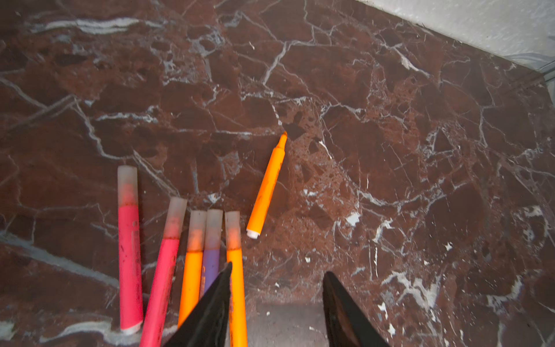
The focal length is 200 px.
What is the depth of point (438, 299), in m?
0.252
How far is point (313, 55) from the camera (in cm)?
29.6
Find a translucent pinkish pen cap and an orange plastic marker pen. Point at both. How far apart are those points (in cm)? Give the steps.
Translucent pinkish pen cap: at (232, 216), depth ≈ 19.9 cm
Orange plastic marker pen: at (259, 213), depth ≈ 20.4 cm
Gap across the image ≈ 2.7 cm
Depth gap = 20.4 - 19.9 = 0.5 cm
Distance = sqrt(gap across the image^2 + depth gap^2) = sqrt(2.7^2 + 0.5^2) = 2.7 cm
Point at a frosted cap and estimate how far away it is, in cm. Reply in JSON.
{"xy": [197, 225], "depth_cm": 18.7}
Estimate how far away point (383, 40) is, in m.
0.348
